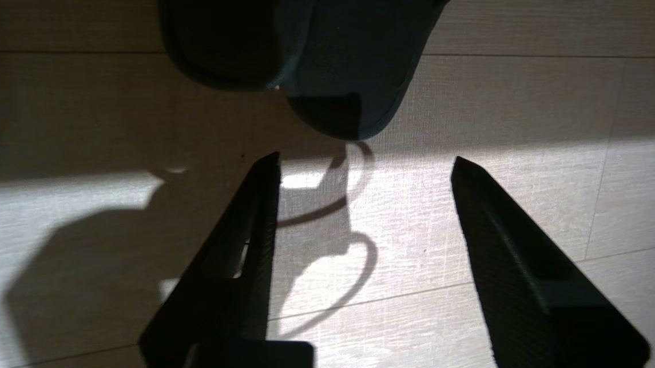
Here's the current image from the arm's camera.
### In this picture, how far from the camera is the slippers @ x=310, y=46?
8.7 in, roughly.

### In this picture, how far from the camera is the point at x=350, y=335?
12.6 in, roughly.

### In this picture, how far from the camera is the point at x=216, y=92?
9.2 in, roughly.

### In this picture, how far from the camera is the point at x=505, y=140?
12.2 in, roughly.

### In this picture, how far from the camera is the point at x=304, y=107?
8.9 in, roughly.

